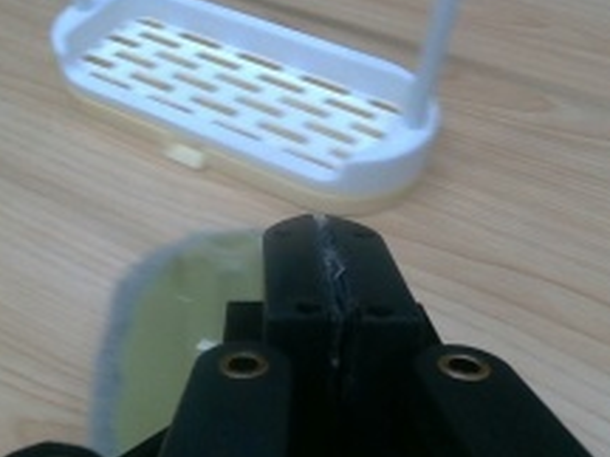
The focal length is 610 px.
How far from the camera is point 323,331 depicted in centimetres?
8.2

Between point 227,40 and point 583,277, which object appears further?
point 227,40

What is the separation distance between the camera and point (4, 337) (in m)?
0.186

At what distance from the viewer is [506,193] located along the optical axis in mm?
239

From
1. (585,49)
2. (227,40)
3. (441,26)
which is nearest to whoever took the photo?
(441,26)

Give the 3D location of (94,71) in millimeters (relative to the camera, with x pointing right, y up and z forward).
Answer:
(-89, 66, 253)

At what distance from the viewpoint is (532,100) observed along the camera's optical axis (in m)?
0.278

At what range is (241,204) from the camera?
228 millimetres

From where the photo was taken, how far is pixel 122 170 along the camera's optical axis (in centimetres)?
23.7

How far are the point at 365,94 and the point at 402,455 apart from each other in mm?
192

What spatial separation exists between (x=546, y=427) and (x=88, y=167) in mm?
209

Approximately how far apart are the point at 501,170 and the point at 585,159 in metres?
0.036

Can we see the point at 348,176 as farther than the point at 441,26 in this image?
Yes

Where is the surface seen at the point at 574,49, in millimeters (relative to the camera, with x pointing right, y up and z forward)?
(128, 86, 305)

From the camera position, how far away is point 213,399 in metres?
0.067

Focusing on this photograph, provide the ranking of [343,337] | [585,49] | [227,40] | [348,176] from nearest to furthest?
[343,337]
[348,176]
[227,40]
[585,49]

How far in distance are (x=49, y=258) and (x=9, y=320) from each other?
2.6 cm

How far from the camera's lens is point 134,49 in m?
0.267

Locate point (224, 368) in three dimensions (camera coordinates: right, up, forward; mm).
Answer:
(-10, -17, 73)

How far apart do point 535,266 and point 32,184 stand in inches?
7.35

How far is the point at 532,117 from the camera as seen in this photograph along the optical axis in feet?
0.886

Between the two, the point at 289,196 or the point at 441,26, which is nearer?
the point at 441,26

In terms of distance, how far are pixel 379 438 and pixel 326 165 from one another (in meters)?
0.152
